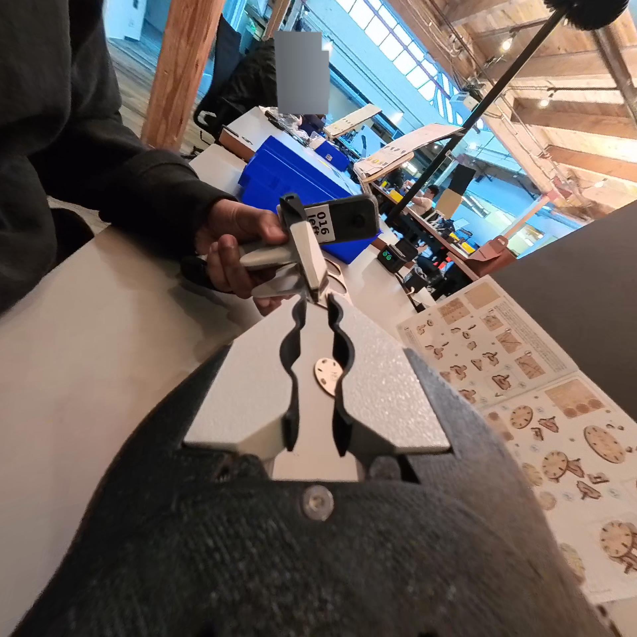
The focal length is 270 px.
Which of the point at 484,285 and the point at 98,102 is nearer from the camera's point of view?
the point at 98,102

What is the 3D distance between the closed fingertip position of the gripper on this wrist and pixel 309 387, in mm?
148

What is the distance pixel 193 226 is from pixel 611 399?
48.6 cm

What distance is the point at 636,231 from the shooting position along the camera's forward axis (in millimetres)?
400

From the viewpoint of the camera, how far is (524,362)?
0.354m

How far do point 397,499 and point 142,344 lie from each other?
0.703 ft

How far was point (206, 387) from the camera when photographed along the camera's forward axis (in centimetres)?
7.8

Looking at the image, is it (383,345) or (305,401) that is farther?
(305,401)

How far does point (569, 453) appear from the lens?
0.292 meters

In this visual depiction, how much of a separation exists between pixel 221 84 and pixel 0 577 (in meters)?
2.464

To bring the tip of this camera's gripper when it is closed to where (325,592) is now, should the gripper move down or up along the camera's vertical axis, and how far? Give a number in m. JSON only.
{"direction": "down", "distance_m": 0.055}

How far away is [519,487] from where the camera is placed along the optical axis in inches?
2.21

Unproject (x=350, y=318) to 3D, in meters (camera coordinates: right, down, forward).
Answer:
(0.013, 0.000, 0.110)

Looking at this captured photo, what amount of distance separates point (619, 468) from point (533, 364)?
0.402 feet

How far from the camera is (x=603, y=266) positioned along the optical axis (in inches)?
15.60

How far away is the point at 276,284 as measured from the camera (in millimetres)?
218

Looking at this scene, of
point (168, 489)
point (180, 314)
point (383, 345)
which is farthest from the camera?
point (180, 314)

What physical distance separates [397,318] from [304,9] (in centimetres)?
714.7

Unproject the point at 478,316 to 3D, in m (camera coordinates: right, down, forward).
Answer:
(0.247, -0.003, 0.412)

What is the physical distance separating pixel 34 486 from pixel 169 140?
6.676 ft

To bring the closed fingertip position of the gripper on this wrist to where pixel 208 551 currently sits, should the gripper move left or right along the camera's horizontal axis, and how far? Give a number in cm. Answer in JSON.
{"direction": "left", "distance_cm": 1.8}

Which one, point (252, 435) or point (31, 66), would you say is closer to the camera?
point (252, 435)

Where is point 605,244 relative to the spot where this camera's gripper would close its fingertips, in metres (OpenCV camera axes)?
(0.443, -0.099, 0.260)

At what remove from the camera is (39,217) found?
189 millimetres

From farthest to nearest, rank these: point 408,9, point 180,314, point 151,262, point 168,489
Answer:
point 408,9
point 151,262
point 180,314
point 168,489

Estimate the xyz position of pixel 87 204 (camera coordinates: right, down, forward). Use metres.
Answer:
(-0.238, -0.118, 0.275)

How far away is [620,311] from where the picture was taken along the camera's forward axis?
0.353 m
